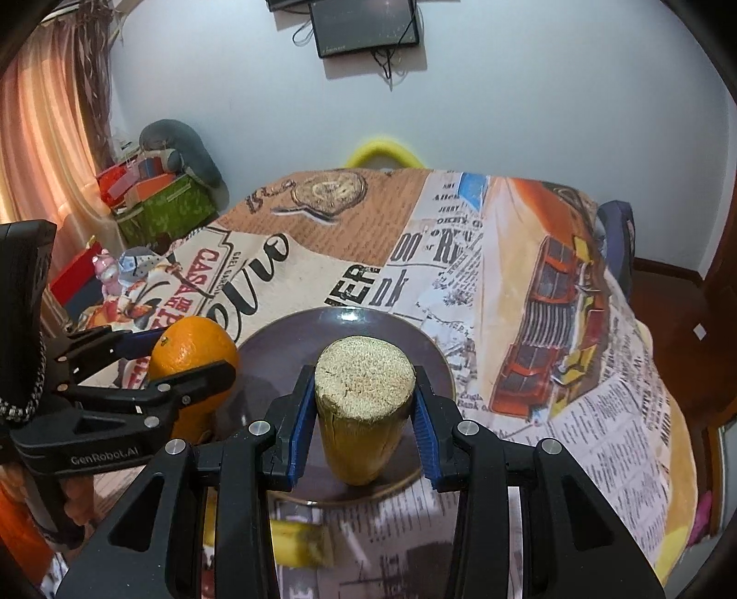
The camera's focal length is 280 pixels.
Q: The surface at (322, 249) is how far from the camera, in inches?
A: 15.2 inches
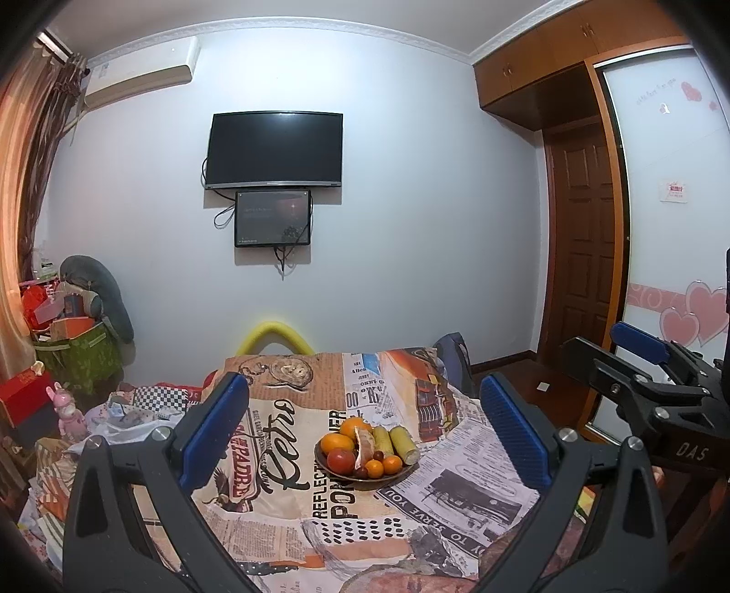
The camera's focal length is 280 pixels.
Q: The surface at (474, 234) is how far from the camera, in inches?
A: 70.3 inches
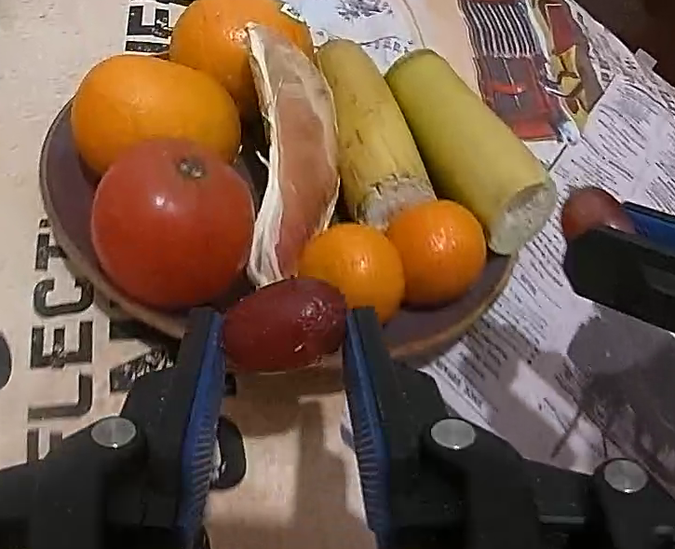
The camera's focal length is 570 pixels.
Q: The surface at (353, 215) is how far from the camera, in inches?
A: 8.4 inches
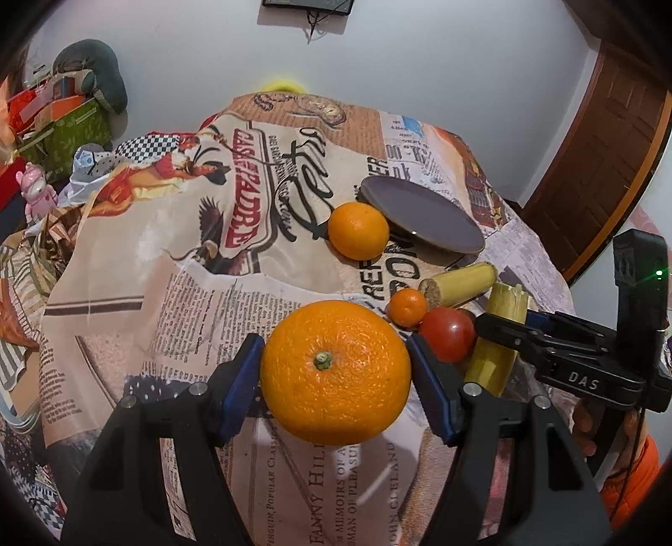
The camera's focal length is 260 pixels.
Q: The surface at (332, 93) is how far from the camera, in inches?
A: 43.1 inches
